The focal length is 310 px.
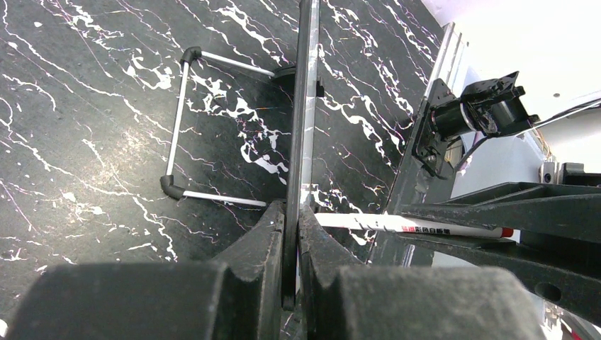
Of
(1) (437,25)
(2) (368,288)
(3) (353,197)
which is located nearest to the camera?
(2) (368,288)

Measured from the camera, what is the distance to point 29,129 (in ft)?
0.764

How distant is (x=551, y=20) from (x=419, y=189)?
0.459 m

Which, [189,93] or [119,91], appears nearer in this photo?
[119,91]

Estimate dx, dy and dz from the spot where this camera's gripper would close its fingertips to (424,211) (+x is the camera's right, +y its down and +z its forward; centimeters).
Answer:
(8.0, 0.5, 3.4)

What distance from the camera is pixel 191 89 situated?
312 millimetres

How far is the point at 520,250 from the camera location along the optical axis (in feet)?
0.527

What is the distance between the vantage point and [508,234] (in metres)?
0.183

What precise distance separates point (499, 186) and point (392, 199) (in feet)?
0.834

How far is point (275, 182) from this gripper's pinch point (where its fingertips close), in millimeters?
196

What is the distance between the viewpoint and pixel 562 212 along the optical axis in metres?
0.135

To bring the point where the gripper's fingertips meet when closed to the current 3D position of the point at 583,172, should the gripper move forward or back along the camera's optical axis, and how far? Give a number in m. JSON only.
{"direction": "forward", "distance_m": 0.021}

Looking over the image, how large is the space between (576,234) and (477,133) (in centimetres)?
55.8

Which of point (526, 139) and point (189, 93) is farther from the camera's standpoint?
point (526, 139)

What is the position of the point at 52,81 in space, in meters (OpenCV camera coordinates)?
(-0.199, -0.075, 0.248)

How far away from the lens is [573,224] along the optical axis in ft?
0.431

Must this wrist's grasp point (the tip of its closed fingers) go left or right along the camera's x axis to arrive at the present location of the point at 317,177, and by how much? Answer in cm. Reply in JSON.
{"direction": "right", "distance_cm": 3.0}

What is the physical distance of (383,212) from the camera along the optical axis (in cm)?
43.7

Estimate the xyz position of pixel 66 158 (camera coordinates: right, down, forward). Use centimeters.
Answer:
(-18.3, -1.2, 24.2)

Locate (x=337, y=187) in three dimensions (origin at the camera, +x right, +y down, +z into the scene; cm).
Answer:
(5.5, 1.8, 39.3)

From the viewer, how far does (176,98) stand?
0.302m

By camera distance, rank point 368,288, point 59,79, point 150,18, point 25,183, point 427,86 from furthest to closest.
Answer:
point 427,86
point 150,18
point 59,79
point 25,183
point 368,288

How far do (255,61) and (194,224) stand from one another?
0.666 feet

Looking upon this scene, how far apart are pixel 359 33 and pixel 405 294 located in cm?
52.1

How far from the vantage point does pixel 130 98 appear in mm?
278

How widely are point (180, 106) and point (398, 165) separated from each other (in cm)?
32.5

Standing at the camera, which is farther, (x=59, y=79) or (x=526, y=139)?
(x=526, y=139)
